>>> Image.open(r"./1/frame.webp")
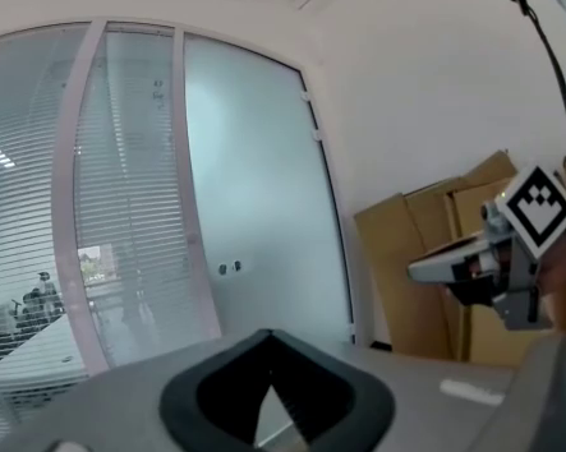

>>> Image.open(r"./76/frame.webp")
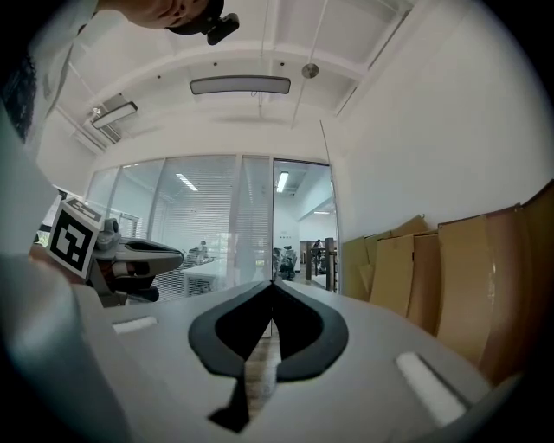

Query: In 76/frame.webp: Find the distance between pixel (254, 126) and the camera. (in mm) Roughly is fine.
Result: It's about 1687 mm away.
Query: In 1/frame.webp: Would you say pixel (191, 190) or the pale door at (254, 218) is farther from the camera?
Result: The pale door at (254, 218) is farther.
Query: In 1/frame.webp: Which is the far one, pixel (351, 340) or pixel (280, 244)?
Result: It would be pixel (351, 340).
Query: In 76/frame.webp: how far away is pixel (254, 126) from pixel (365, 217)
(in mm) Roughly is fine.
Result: Estimated: 1936 mm.
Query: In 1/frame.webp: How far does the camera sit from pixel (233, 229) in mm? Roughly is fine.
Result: About 755 mm from the camera.
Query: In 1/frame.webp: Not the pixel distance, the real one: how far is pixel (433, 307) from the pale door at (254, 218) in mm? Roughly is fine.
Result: 929 mm or so.
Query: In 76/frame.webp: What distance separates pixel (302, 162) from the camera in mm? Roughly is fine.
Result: The depth is 1685 mm.
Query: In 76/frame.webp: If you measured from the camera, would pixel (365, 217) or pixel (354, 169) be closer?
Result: Pixel (365, 217) is closest.
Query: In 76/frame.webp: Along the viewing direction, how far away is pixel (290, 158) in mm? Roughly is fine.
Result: 1652 mm or so.
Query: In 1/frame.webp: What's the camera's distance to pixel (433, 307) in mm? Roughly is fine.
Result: That's 747 mm.
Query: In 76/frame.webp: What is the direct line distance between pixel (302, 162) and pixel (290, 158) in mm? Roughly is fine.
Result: They're about 175 mm apart.
